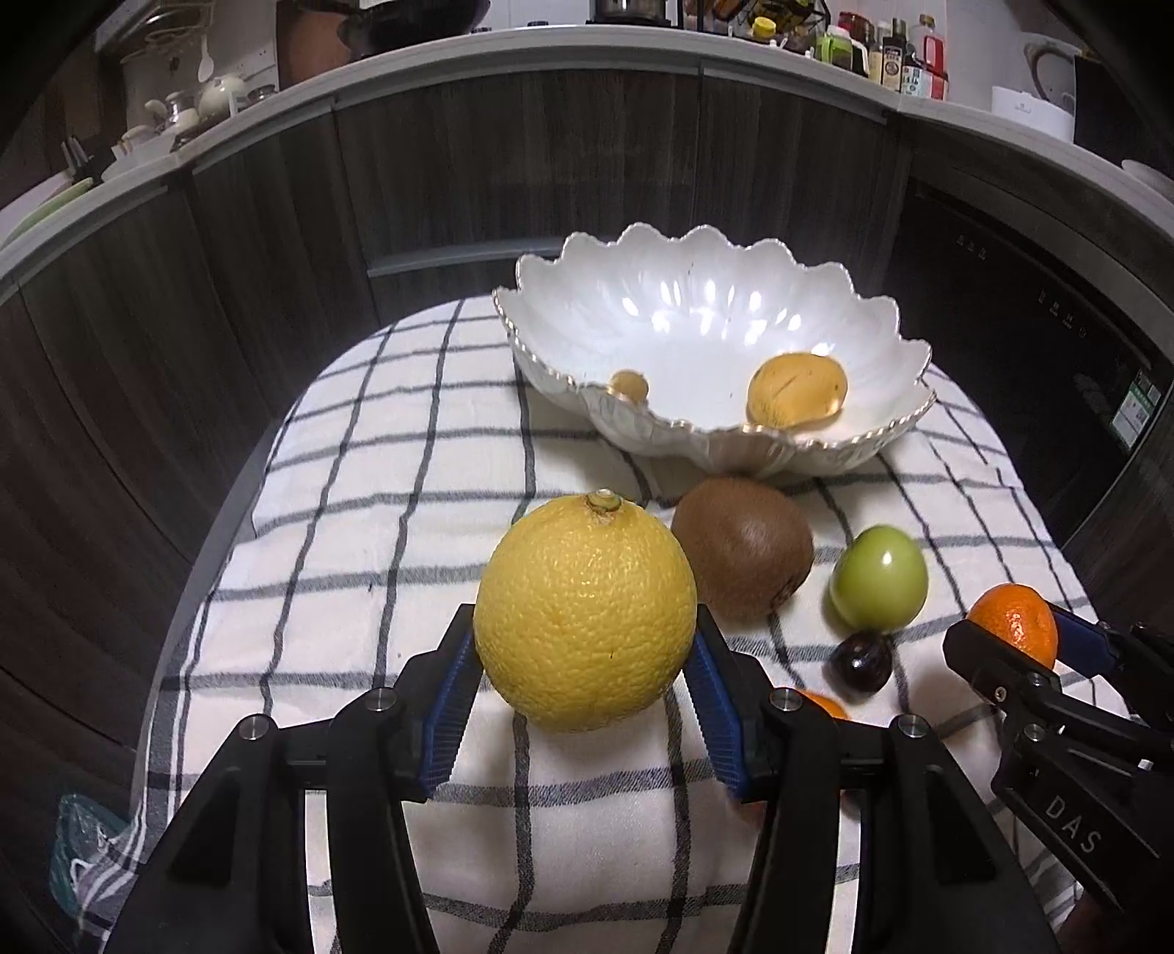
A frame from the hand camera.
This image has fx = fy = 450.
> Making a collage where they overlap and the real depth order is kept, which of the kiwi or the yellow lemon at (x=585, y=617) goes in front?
the yellow lemon
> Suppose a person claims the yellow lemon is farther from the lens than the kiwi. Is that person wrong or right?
wrong
